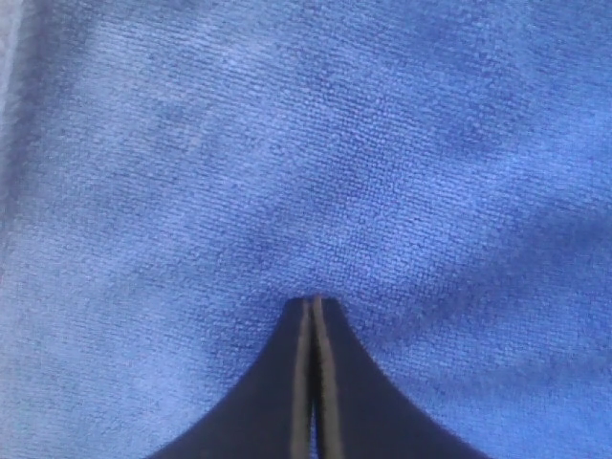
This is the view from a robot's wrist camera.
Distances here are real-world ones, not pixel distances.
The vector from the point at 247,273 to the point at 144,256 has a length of 1.0 inches.
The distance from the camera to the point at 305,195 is 4.3 inches.
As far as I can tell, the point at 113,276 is 4.5 inches from the camera.
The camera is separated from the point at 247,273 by 4.5 inches.
